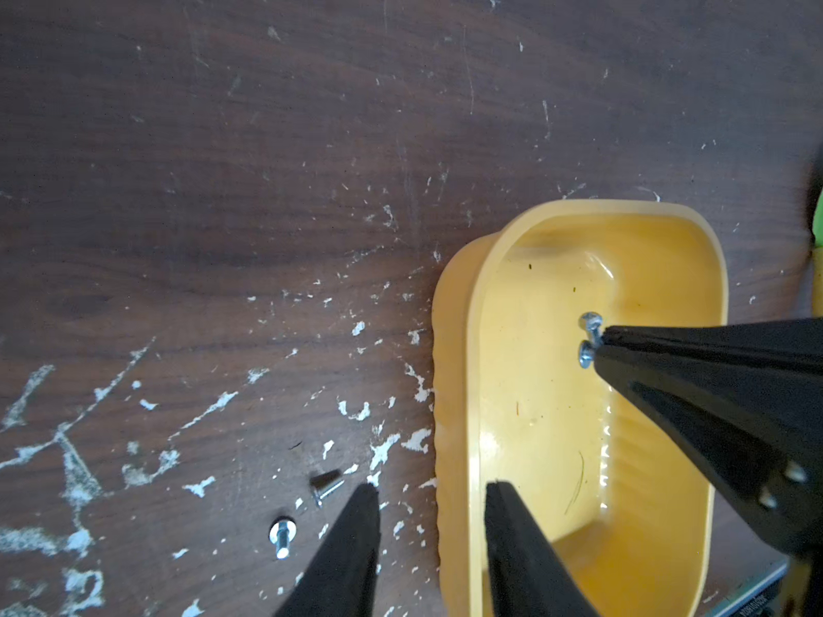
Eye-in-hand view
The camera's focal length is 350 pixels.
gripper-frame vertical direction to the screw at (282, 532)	down
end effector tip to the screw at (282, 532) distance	11.9 cm
